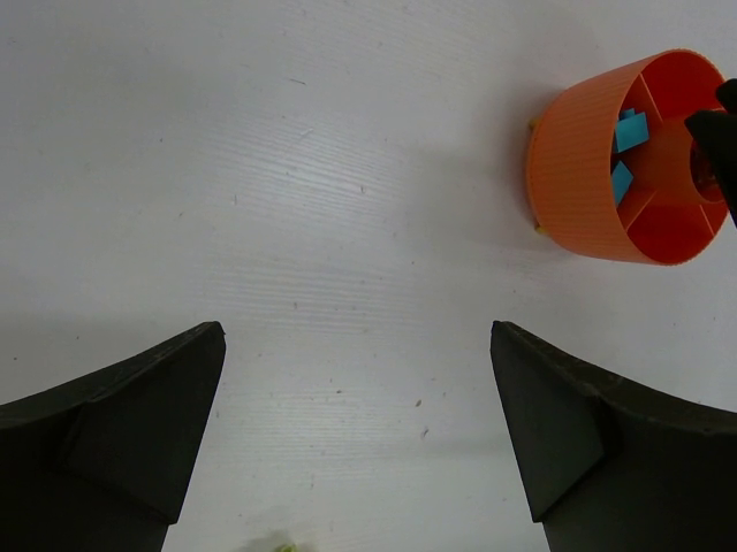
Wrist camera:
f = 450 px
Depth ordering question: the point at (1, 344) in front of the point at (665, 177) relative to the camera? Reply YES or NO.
YES
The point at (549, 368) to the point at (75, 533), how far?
The distance from the point at (549, 368) to the point at (75, 533) is 9.8 centimeters.
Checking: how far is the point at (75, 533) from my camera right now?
By my estimate, the point at (75, 533) is 8.0 centimeters from the camera.
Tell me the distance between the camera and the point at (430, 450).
Looking through the camera, the point at (430, 450) is about 37.0 centimeters away.
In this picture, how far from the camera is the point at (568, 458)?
From the viewpoint of this photo, the point at (568, 458) is 9.1 centimeters away.
